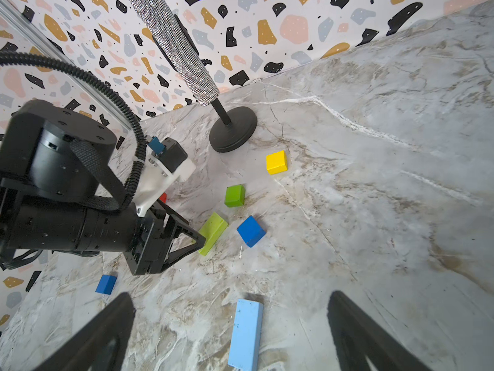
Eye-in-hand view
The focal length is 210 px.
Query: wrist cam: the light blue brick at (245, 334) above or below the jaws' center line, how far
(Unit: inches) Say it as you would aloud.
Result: down six inches
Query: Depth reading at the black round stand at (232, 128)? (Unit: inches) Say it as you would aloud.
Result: seventeen inches
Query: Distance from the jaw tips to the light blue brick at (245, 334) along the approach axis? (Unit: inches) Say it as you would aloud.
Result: three inches
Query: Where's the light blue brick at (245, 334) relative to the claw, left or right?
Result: right
